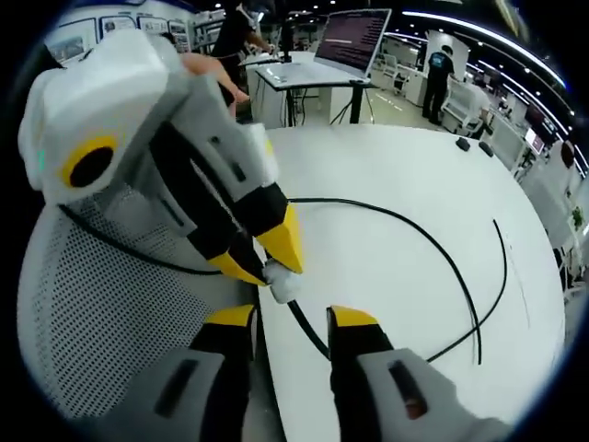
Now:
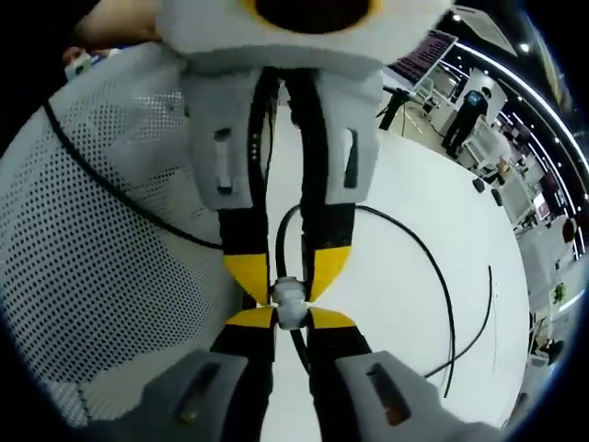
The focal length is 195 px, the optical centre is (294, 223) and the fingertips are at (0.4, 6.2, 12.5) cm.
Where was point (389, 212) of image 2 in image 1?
[369, 201]
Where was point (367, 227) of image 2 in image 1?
[349, 221]
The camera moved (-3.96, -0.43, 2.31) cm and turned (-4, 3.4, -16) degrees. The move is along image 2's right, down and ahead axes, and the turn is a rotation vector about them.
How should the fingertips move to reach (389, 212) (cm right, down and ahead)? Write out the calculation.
In image 1: (369, 201)
Lens distortion: too large to triangulate
Depth ~ 30.9 cm
Right of the camera ~ 16.5 cm
Down from the camera ~ -1.9 cm
From the fingertips = (right, down, depth) - fingertips = (16.5, -1.9, 30.9) - (0.4, 6.2, 12.5) = (16.1, -8.1, 18.4) cm
If I closed now, would that point be between the fingertips? no
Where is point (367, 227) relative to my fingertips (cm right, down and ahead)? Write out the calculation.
In image 1: (349, 221)
Lens distortion: small
Without the rotation = (349, 221) rotated by (4, -3.4, 16) degrees = (337, 221)
Disparity in x = 337 - 367 = -30 px
Pixels from centre = 337 - 294 = 43 px
Depth = (focal length * move right - pixels from centre * move ahead) / disparity = (195 * (-3.96) - 43 * 2.31) / (-30) = (-772.2 - 99.33) / (-30) = -871.53 / (-30) = 29.1 cm
Right of the camera ~ 11.4 cm
Down from the camera ~ 0.7 cm
From the fingertips = (right, down, depth) - fingertips = (11.4, 0.7, 29.1) - (0.4, 6.2, 12.5) = (11.0, -5.5, 16.6) cm
If I closed now, would that point be between the fingertips? no
